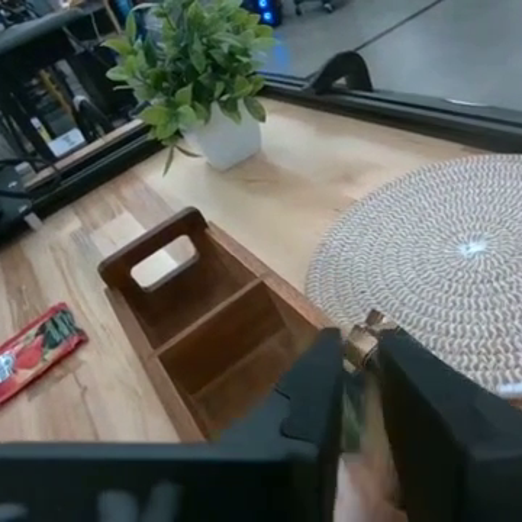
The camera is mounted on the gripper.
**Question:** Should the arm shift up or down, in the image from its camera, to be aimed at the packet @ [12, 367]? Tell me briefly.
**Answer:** The gripper should go down.

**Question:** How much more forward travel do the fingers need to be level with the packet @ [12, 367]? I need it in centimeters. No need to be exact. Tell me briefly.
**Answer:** 18 cm.

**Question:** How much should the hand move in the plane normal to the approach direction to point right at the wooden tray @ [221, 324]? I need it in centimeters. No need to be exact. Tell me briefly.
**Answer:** The gripper should go 6 cm left and 6 cm down.

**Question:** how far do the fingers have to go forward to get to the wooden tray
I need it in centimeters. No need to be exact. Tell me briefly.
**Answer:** That'd be 12 cm.

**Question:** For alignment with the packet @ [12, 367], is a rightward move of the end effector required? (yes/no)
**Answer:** no

